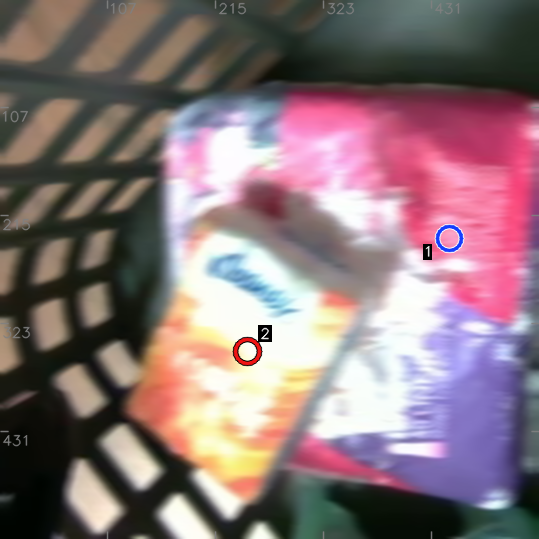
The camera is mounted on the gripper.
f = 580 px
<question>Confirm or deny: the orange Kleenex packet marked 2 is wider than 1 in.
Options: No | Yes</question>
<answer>Yes</answer>
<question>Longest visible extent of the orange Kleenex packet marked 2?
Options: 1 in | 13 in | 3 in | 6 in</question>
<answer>3 in</answer>
